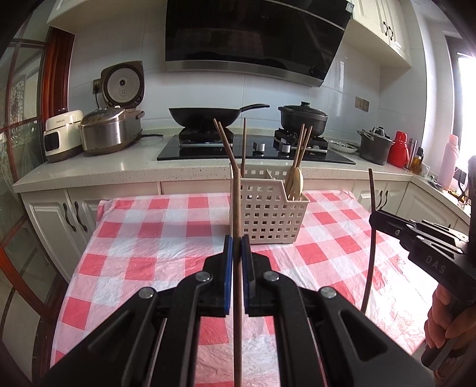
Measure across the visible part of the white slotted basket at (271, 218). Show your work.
Actual size: about 16.1 cm
Opposite edges: (274, 166), (275, 243)
Size in the image = sqrt((275 - 274)^2 + (243 - 166)^2) = 77 px
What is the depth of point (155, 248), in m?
0.34
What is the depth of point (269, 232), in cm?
35.5
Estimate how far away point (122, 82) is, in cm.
68.3
